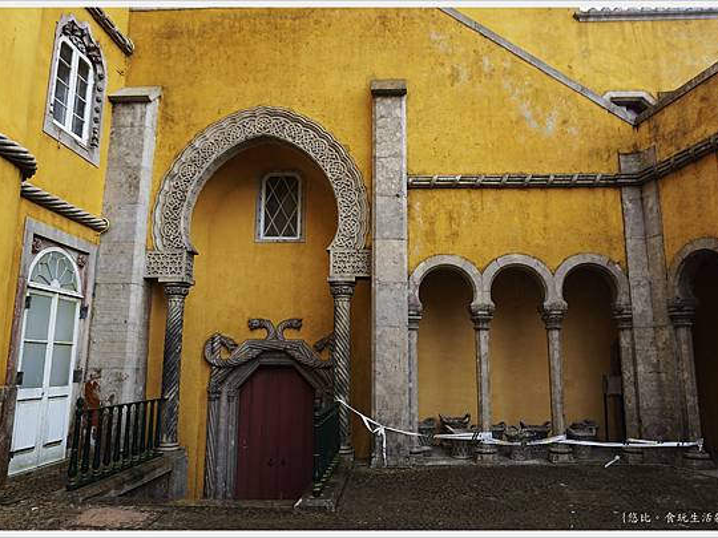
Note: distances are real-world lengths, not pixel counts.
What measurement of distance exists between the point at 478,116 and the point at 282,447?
5.74m

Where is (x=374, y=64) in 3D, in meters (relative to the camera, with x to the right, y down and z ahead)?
(0.23, -3.11, 8.22)

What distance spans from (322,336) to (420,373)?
1640 millimetres

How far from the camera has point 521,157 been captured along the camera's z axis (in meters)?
7.77

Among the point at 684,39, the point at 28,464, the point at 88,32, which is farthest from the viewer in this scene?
the point at 684,39

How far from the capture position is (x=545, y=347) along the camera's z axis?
27.7 ft

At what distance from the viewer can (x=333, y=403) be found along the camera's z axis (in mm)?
7076

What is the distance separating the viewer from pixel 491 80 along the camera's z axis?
7982 millimetres

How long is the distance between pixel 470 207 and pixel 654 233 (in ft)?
8.27

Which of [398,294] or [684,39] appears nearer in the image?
[398,294]

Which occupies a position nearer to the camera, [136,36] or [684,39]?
[136,36]

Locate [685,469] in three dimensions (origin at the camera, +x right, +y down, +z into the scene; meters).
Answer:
(3.97, 2.44, 6.49)

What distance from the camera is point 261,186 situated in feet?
29.6

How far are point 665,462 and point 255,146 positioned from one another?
7.15m

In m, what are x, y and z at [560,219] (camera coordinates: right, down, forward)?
(2.84, -0.69, 7.56)

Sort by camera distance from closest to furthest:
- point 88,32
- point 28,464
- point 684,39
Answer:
point 28,464, point 88,32, point 684,39

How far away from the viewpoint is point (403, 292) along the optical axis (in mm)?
7262

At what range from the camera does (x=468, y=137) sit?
7861 mm

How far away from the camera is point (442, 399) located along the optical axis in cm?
837

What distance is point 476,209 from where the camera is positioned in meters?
7.61

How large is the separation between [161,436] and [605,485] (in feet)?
18.5

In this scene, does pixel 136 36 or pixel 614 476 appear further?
pixel 136 36

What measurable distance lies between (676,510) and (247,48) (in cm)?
806
